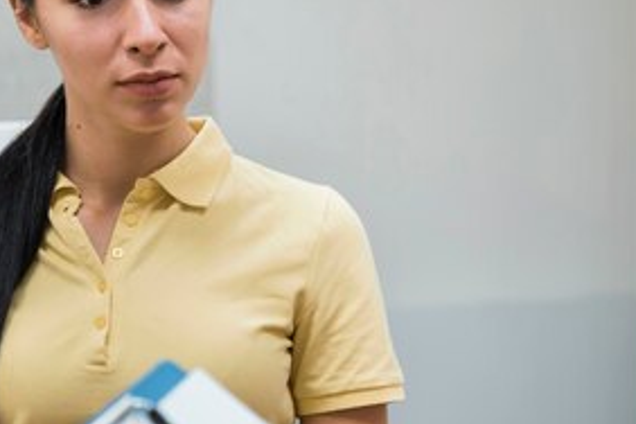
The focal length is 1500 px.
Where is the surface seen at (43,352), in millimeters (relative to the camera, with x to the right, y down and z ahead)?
(-255, 131, 1396)

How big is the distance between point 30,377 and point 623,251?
11.8 ft

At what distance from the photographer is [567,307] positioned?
4.76 m

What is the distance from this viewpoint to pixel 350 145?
4.61 m

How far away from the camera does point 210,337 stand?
1.39 meters

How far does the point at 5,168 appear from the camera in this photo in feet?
5.02

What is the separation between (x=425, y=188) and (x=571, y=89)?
0.56m

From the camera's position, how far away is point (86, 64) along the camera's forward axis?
1454 millimetres

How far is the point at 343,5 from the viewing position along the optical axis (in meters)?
4.59

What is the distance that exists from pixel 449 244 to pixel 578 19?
810 mm

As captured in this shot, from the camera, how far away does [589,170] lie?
4.72m

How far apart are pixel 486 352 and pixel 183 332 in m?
3.44

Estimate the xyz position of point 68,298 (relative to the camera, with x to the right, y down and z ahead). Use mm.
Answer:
(-237, 83, 1428)

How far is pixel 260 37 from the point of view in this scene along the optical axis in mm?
4560

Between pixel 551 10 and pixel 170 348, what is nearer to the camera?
pixel 170 348

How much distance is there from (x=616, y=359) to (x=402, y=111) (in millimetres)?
1072

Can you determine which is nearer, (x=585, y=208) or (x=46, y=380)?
(x=46, y=380)

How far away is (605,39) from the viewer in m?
4.70

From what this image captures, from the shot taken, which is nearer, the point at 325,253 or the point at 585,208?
the point at 325,253

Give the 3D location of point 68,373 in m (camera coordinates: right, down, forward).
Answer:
(-0.23, 0.15, 1.38)

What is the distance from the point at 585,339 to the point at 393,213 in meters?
0.75
